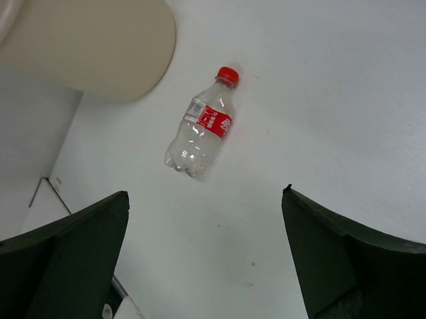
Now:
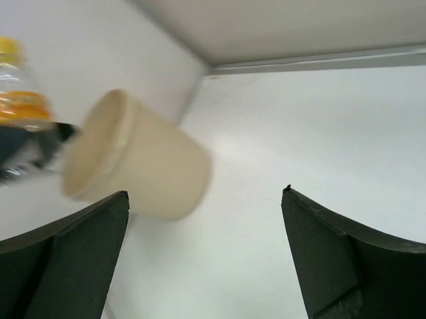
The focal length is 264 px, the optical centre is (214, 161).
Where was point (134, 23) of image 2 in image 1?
out of view
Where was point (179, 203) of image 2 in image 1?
[135, 78]
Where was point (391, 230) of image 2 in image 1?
[408, 121]
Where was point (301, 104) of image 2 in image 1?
out of view
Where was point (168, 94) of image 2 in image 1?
out of view
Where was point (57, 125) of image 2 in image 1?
out of view
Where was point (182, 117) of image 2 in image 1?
out of view
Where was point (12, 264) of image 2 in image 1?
on the gripper
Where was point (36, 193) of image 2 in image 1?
out of view
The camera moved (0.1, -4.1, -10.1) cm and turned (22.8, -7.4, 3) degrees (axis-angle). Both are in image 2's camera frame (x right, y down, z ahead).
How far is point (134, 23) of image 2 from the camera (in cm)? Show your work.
In image 1: out of view, so can't triangulate
Estimated depth ~ 67.5 cm
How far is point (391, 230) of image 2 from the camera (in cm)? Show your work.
In image 1: (408, 121)
Lens distortion: small
Without the rotation = (408, 121) rotated by (-22.8, 7.4, -3) degrees = (469, 217)
Parallax in x = 469 - 391 = 78 px
Pixels from centre = 469 - 214 = 255 px
Depth = (focal length * move right - pixels from centre * move ahead) / parallax = (264 * 0.1 - 255 * (-10.1)) / 78 = (26.4 - (-2575.5)) / 78 = 2601.9 / 78 = 33.4 cm
